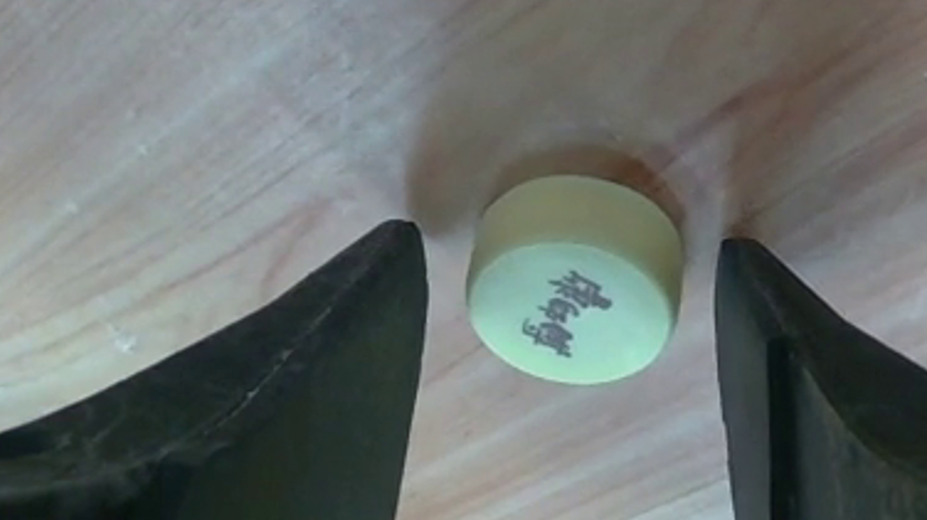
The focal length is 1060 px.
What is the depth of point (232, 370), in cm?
9.1
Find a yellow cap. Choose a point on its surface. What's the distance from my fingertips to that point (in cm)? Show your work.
Where the fingertips would meet: at (565, 248), depth: about 14.9 cm
Yellow cap: at (578, 247), depth: about 13.6 cm
Forward = object depth - fingertip depth = 13.6 - 14.9 = -1.3 cm
Right of the fingertips: about 0.2 cm
Down from the fingertips: about -0.2 cm
Straight-line distance = sqrt(forward^2 + right^2 + down^2) = sqrt((-1.3)^2 + 0.2^2 + (-0.2)^2) = 1.3 cm
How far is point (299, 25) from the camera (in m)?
0.135
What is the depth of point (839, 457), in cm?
7.1
